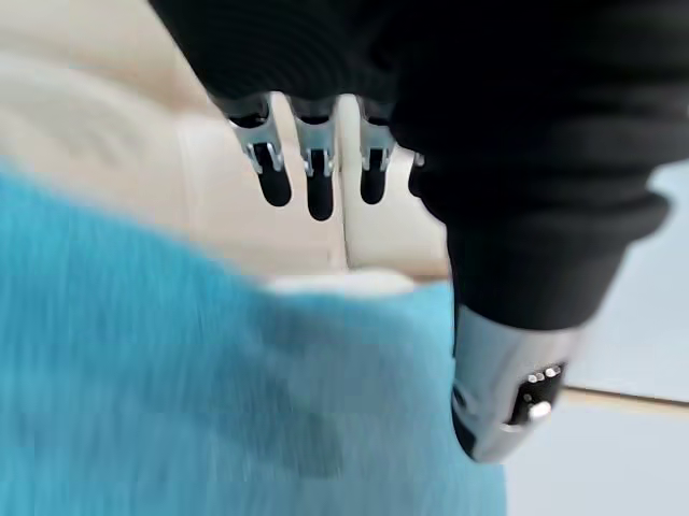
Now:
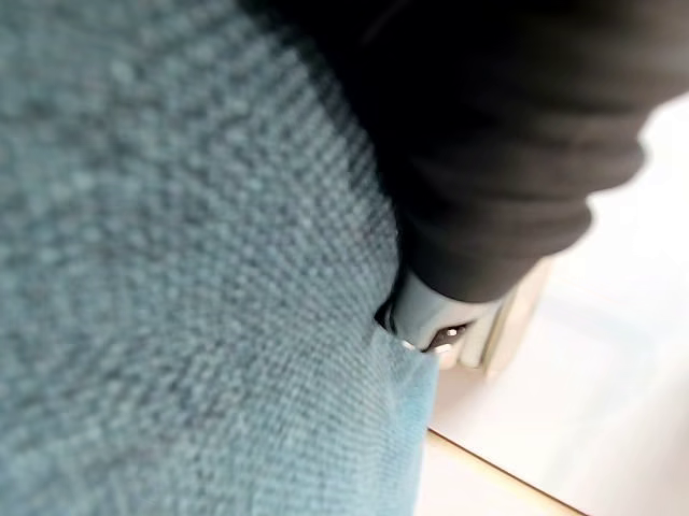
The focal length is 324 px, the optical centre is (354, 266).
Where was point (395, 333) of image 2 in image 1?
on the gripper
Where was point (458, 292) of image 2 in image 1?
on the gripper
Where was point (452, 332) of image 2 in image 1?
on the gripper
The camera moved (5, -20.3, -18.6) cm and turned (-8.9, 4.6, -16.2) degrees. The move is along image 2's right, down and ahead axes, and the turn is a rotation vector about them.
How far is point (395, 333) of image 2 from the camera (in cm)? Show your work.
Match in image 1: it moves with the camera, so can't triangulate
Depth by eye ≈ 10.4 cm
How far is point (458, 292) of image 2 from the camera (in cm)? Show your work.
Match in image 1: it moves with the camera, so can't triangulate
Depth by eye ≈ 8.6 cm
